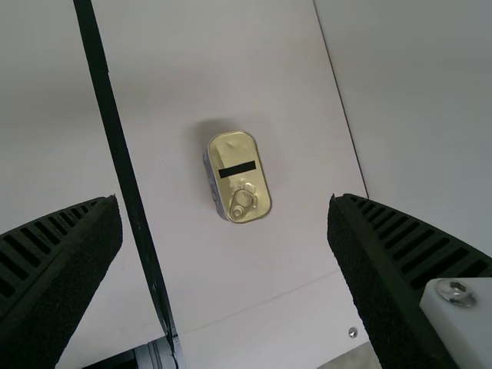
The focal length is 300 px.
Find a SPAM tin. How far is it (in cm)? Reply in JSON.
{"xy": [240, 177], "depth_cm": 33.3}
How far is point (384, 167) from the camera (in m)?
0.40
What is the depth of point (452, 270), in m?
0.07
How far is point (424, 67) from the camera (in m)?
0.32
